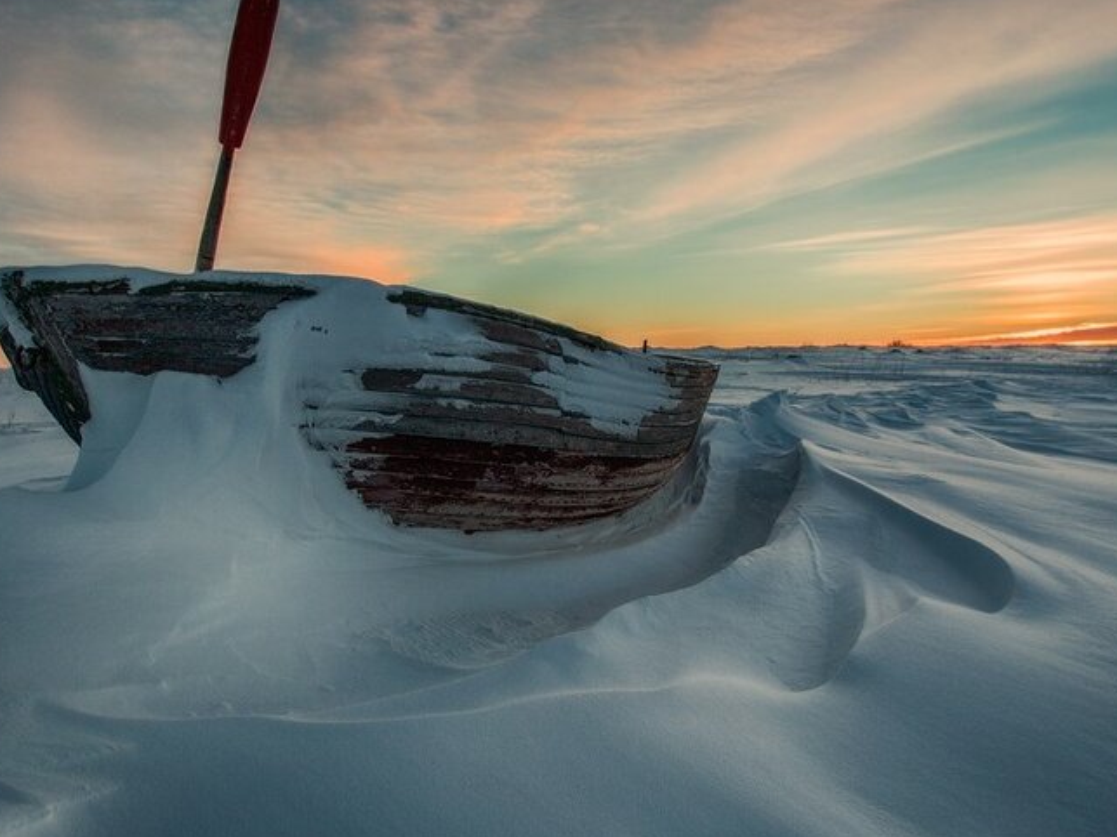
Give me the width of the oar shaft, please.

0.04 m.

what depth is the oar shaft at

3.28 m.

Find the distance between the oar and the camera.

3.25 m.

